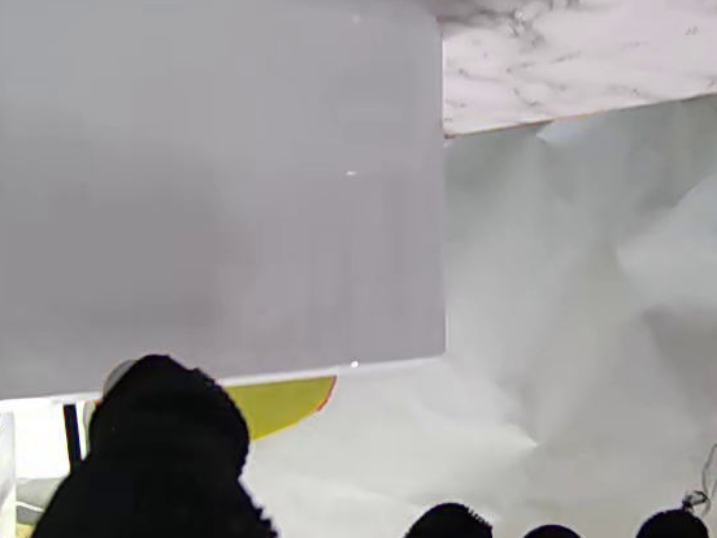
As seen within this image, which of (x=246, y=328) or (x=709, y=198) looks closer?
(x=246, y=328)

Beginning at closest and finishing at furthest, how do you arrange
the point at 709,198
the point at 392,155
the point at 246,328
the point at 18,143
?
1. the point at 18,143
2. the point at 246,328
3. the point at 392,155
4. the point at 709,198

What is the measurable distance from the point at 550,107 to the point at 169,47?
35.0 centimetres

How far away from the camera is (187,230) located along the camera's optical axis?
10.11 inches

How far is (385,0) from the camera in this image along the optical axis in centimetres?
29.8

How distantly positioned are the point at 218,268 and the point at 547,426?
718mm

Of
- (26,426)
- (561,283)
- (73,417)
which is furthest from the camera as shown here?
(26,426)

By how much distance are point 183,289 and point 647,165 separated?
722mm

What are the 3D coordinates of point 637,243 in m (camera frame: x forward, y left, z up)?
(0.839, -0.346, 0.032)

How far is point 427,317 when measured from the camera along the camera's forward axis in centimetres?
30.3

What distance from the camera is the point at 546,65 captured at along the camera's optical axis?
1.425 feet

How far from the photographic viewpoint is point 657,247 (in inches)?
32.34

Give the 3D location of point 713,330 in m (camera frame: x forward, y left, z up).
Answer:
(0.764, -0.412, -0.071)

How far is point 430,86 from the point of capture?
0.31m

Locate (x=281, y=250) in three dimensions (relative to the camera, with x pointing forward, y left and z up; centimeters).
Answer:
(27.0, 2.6, 0.6)

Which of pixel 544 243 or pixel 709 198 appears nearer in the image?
pixel 709 198

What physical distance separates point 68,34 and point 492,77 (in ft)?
0.92

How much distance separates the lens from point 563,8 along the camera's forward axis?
346 millimetres

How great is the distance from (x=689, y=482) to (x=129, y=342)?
0.69 meters

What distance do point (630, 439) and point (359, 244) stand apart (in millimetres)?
649

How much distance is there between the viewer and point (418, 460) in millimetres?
941

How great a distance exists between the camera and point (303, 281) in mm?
274

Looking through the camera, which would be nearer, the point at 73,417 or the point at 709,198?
the point at 709,198
